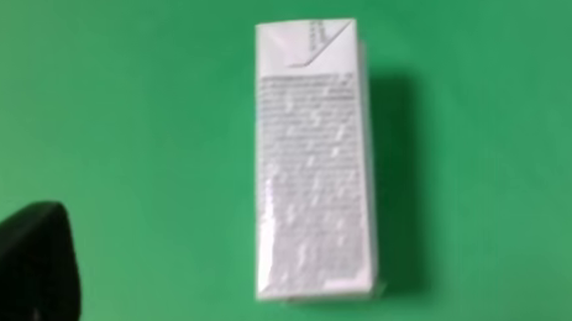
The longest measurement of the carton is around 10.4 cm.
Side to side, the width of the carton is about 4.3 cm.
